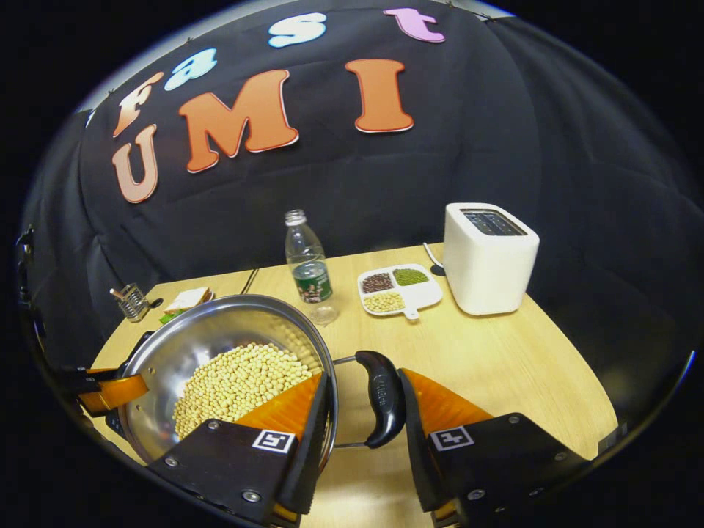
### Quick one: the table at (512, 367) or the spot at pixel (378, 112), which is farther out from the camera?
The farther one is the spot at pixel (378, 112).

